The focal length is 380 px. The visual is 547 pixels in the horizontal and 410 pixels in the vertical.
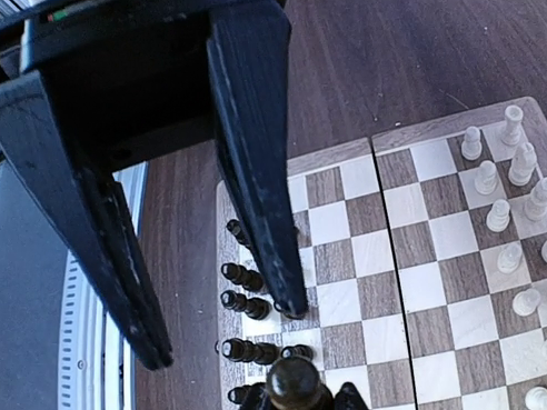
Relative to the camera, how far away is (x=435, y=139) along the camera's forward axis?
0.884ft

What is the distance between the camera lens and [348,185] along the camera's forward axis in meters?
0.286

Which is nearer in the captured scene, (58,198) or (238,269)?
(58,198)

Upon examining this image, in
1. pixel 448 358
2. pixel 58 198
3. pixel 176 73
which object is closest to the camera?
pixel 58 198

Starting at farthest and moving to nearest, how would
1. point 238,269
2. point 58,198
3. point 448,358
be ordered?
point 238,269 > point 448,358 > point 58,198

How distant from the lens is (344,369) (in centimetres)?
23.4

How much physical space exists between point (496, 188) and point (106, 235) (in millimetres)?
249

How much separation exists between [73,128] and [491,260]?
0.794ft

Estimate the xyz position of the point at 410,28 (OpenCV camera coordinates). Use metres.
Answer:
(0.145, -0.189, 0.355)

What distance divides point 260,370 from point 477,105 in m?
0.283

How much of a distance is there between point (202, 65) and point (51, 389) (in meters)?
0.452

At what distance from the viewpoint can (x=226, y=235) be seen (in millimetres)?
320

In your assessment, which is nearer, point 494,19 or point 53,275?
point 494,19

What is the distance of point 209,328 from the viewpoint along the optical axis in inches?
12.55

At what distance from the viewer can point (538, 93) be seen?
0.873 feet

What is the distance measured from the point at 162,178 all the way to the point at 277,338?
0.238m

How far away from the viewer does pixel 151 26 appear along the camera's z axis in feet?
0.279

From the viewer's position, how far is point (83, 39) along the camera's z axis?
0.081 metres

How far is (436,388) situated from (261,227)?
189 millimetres

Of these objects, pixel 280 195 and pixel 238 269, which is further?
pixel 238 269

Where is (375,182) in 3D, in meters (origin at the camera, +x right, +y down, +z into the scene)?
(0.077, -0.017, 0.277)

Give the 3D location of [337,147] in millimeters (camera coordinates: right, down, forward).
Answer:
(52, -47, 304)

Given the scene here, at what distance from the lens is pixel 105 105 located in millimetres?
101
